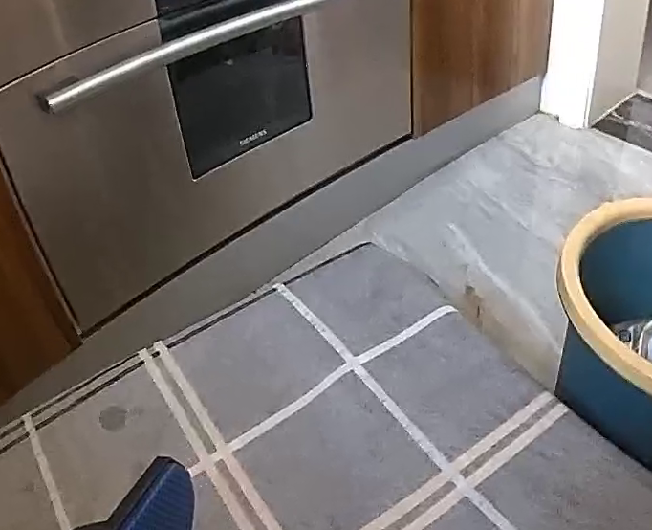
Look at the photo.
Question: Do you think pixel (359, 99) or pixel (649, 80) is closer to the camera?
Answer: Pixel (359, 99).

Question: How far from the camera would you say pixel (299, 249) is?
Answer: 878mm.

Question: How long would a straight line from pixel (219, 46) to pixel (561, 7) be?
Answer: 756mm.

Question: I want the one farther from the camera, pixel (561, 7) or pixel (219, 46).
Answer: Pixel (561, 7).

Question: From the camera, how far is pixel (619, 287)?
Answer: 526mm.

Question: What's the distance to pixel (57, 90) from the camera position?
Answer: 520mm.

